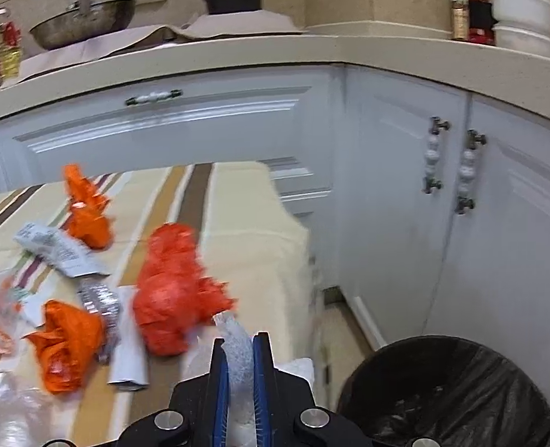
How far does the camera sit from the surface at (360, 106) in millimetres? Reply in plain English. The distance between the camera and the surface at (360, 106) comes out to 731 mm.
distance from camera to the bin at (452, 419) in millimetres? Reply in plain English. The bin at (452, 419) lies at roughly 385 mm from the camera.
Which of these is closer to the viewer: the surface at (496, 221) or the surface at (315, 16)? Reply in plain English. Between the surface at (496, 221) and the surface at (315, 16), the one more in the foreground is the surface at (496, 221).
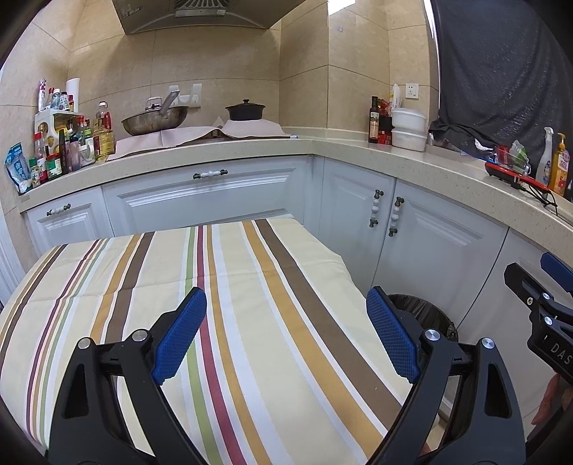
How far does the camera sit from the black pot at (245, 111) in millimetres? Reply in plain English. The distance between the camera and the black pot at (245, 111) comes out to 890 mm.
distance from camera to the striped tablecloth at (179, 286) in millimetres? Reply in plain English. The striped tablecloth at (179, 286) lies at roughly 312 mm from the camera.
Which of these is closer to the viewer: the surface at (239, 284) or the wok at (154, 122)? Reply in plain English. Between the surface at (239, 284) and the wok at (154, 122), the one more in the foreground is the surface at (239, 284).
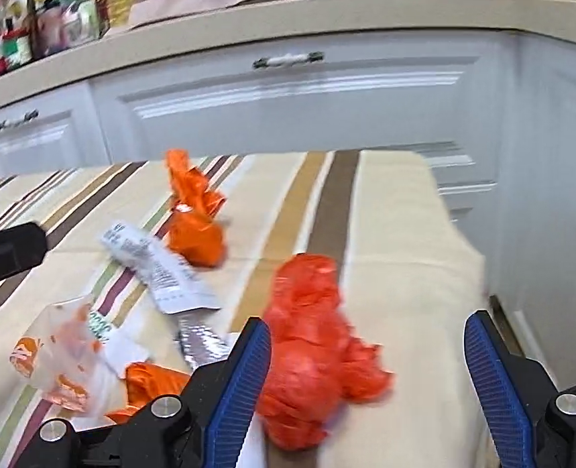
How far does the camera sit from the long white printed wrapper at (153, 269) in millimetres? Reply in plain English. The distance between the camera and the long white printed wrapper at (153, 269) comes out to 253 mm.
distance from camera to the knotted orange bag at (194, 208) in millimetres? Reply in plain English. The knotted orange bag at (194, 208) lies at roughly 293 mm from the camera.
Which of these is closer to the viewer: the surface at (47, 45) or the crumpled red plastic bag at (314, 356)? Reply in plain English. Between the surface at (47, 45) and the crumpled red plastic bag at (314, 356), the one more in the foreground is the crumpled red plastic bag at (314, 356).
